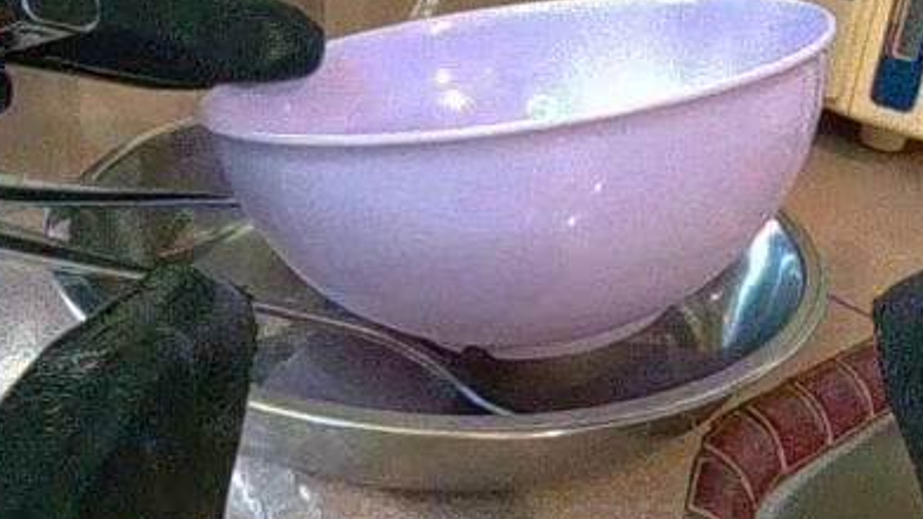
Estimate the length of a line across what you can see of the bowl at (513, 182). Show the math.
True size ≈ 11.6 cm
Edges: (251, 220), (809, 140)
Size in the image = √((809 − 251)² + (220 − 140)²) = 564 px
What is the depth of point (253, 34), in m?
0.227
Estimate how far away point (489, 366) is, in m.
0.217
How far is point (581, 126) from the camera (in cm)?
16.0
